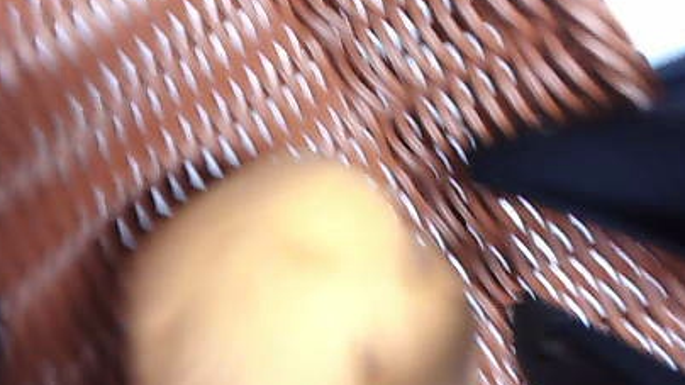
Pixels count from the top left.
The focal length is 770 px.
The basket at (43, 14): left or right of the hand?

left

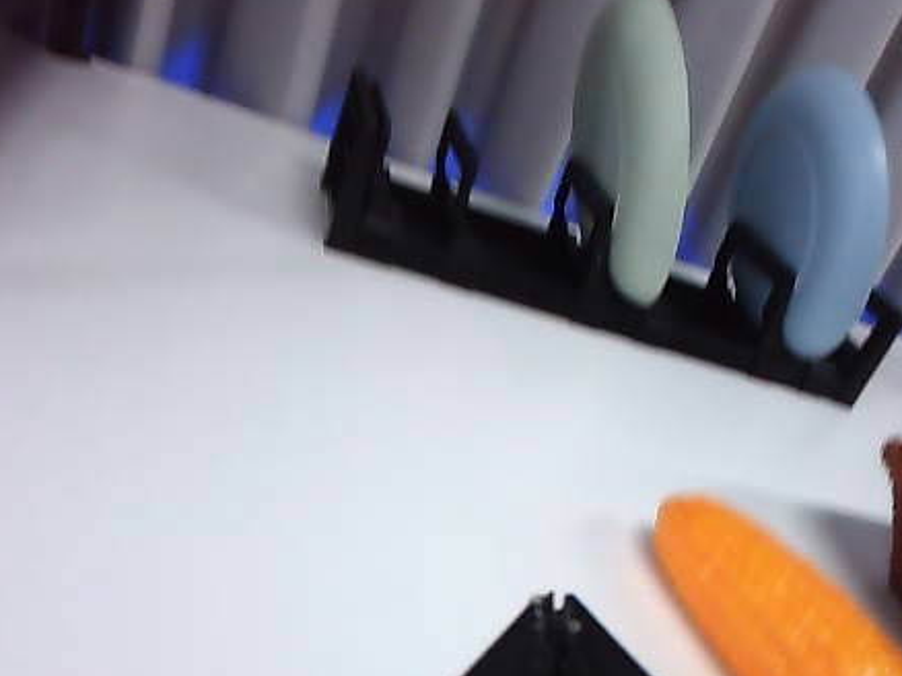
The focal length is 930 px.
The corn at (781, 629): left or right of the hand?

right

